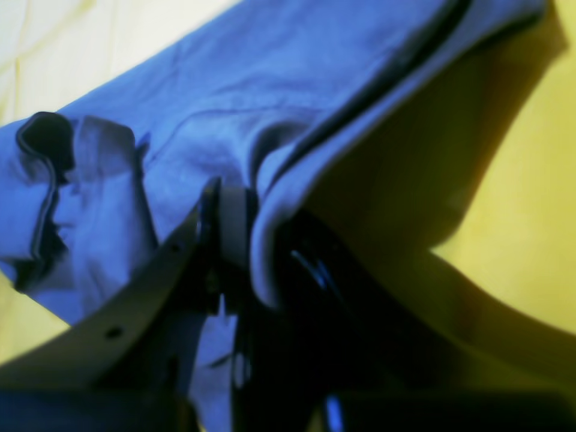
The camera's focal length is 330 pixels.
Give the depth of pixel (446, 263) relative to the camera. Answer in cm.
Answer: 10.7 cm.
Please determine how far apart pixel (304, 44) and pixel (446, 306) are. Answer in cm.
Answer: 11.0 cm.
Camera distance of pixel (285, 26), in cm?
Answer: 14.0 cm.
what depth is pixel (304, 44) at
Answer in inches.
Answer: 5.3 in.
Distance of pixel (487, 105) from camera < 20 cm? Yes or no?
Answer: Yes.
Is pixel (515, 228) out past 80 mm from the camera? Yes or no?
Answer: Yes.
